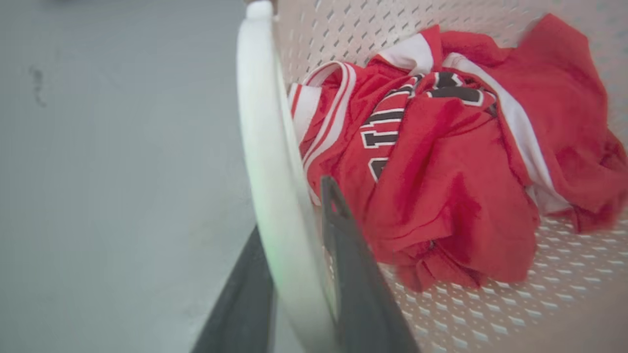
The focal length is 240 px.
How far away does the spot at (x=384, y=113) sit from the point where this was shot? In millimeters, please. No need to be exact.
189
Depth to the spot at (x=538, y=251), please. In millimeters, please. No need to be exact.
184
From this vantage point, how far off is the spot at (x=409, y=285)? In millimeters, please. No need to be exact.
187
